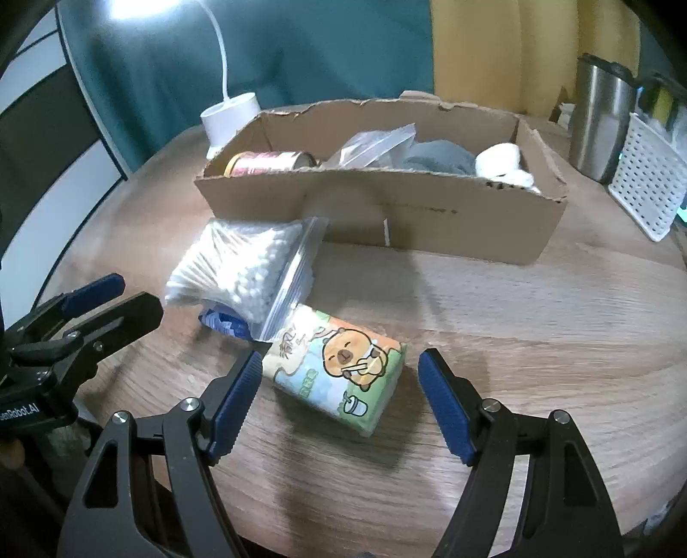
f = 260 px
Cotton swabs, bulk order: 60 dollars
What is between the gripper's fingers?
A pack with a cartoon animal
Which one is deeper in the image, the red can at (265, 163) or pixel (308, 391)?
the red can at (265, 163)
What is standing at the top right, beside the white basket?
It is a metallic tumbler with a dark lid.
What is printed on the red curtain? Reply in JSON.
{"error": "no red curtain; the fabric at the back is teal and yellow"}
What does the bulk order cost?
60 dollars
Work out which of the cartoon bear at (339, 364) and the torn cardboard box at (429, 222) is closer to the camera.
the cartoon bear
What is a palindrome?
A palindrome is a word or phrase that reads the same forwards and backwards.
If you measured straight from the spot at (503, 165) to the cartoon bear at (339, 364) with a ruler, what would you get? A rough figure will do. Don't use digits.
one hundred seventy-four millimetres
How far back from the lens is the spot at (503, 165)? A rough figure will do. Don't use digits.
one hundred fifty-three millimetres
